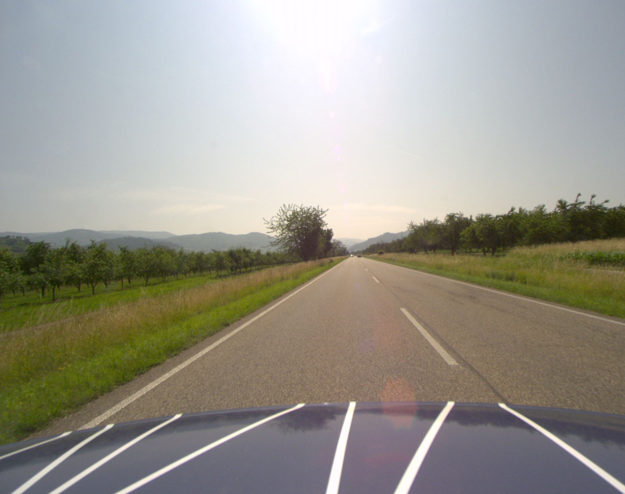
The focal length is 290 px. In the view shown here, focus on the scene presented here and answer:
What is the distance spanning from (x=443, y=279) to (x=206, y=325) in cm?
1278

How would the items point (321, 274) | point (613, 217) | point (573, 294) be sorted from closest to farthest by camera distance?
point (573, 294)
point (321, 274)
point (613, 217)

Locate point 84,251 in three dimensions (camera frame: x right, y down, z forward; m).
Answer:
(-25.45, 0.55, 37.15)

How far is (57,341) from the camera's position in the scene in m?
5.77

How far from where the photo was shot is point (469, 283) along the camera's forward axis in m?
12.9

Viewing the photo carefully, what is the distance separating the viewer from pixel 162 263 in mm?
40417

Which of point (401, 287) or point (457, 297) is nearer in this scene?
point (457, 297)

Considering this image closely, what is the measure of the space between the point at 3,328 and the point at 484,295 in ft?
81.2

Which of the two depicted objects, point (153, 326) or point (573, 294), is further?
point (573, 294)

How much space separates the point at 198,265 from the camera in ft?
181

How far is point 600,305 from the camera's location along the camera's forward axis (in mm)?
6788

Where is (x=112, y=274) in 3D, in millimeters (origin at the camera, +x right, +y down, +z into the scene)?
(-20212, 2861, 33141)

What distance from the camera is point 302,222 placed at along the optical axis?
1992 inches

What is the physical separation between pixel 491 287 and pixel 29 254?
4066 cm

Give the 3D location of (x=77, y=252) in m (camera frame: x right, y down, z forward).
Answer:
(-25.51, 0.68, 36.28)

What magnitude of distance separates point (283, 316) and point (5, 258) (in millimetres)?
25165

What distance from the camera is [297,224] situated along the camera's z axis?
51157 mm

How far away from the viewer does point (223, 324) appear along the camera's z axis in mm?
7092

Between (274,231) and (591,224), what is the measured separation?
49.2 metres

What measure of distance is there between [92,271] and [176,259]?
17066 millimetres

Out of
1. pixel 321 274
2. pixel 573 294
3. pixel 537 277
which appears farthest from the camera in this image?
pixel 321 274

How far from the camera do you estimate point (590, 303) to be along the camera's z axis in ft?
23.6

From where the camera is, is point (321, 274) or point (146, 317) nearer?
point (146, 317)
